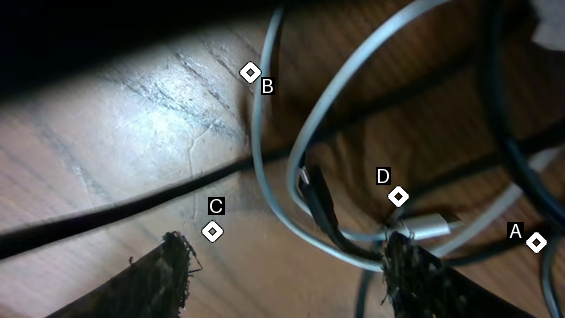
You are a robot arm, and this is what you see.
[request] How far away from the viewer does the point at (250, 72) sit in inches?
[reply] From the lens, the point at (250, 72) is about 4.1in away.
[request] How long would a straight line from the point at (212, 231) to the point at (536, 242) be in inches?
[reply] The estimated distance from the point at (536, 242) to the point at (212, 231) is 5.9in.
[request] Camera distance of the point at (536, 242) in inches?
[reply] The estimated depth of the point at (536, 242) from the camera is 5.2in.
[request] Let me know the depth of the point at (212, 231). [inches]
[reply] The camera's distance to the point at (212, 231) comes out to 5.4in.
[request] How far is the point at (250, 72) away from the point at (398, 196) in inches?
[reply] The point at (250, 72) and the point at (398, 196) sit about 3.2in from each other.
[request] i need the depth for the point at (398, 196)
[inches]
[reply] The point at (398, 196) sits 4.9in from the camera.
